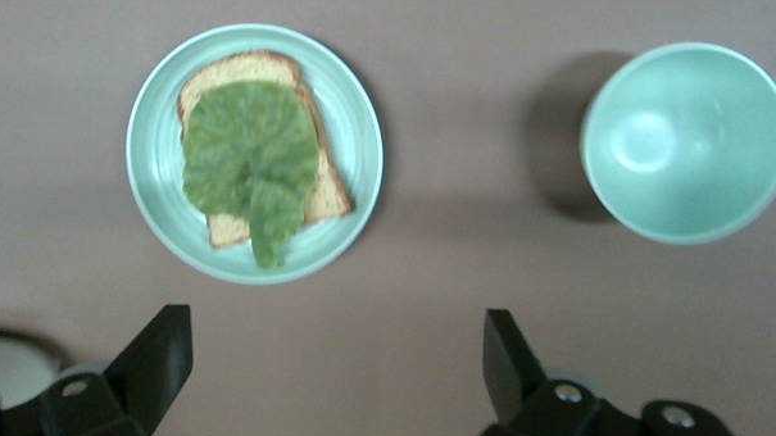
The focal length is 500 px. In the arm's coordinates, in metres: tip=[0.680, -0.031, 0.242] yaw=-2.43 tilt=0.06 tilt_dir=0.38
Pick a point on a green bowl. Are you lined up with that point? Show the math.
Green bowl: pixel (680, 126)
Where the gripper would land: (371, 210)
Error right in the image ≈ 0.231 m
Error up in the image ≈ 0.058 m
Image right, in the arm's axes = (cos(yaw), sin(yaw)) = (cos(-2.43), sin(-2.43)) = (-0.757, -0.653)
Image up, in the arm's axes = (-sin(yaw), cos(yaw)) = (0.653, -0.757)
Move = error right · image right + error up · image up = 0.231 · (-0.757, -0.653) + 0.058 · (0.653, -0.757) = (-0.137, -0.195) m
Goal = tip + move = (0.680, -0.031) + (-0.137, -0.195) = (0.543, -0.226) m
Length of the move = √((-0.137)² + (-0.195)²) = 0.238 m
Lined up (within 0.02 m)? 0.238 ≥ 0.02, so no
